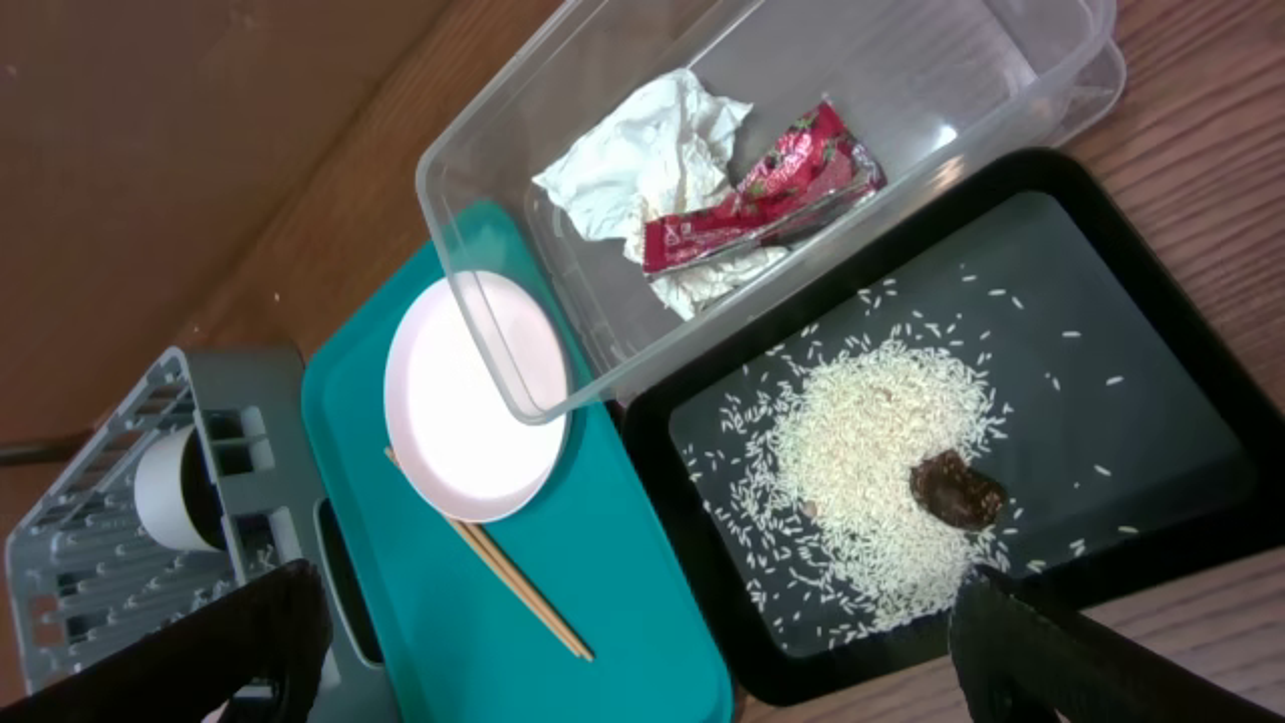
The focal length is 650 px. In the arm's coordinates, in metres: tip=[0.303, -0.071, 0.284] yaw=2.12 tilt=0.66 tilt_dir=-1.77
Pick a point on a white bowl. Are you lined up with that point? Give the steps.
White bowl: at (474, 458)
Spot straight below the gripper: (908, 428)
Error right in the image: about -0.314 m
Error up in the image: about -0.042 m
Image right, in the arm's axes = (cos(yaw), sin(yaw)) = (cos(2.12), sin(2.12)) = (-0.522, 0.853)
Image up, in the arm's axes = (-sin(yaw), cos(yaw)) = (-0.853, -0.522)
Move = error right * image right + error up * image up = -0.314 * (-0.522, 0.853) + (-0.042) * (-0.853, -0.522) = (0.200, -0.246) m
Target = tip + move = (0.303, -0.071) + (0.200, -0.246) = (0.503, -0.317) m
Distance to move = sqrt(0.200^2 + (-0.246)^2) = 0.317 m
Lined up (within 0.02 m)? 0.317 >= 0.02, so no
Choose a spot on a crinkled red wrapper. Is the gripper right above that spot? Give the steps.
Crinkled red wrapper: at (814, 177)
Spot straight below the gripper: (908, 428)
Error right in the image: about -0.046 m
Error up in the image: about 0.134 m
Image right, in the arm's axes = (cos(yaw), sin(yaw)) = (cos(2.12), sin(2.12)) = (-0.522, 0.853)
Image up, in the arm's axes = (-sin(yaw), cos(yaw)) = (-0.853, -0.522)
Move = error right * image right + error up * image up = -0.046 * (-0.522, 0.853) + 0.134 * (-0.853, -0.522) = (-0.090, -0.109) m
Target = tip + move = (0.303, -0.071) + (-0.090, -0.109) = (0.213, -0.180) m
Distance to move = sqrt((-0.090)^2 + (-0.109)^2) = 0.141 m
Lined up (within 0.02 m)? 0.141 >= 0.02, so no
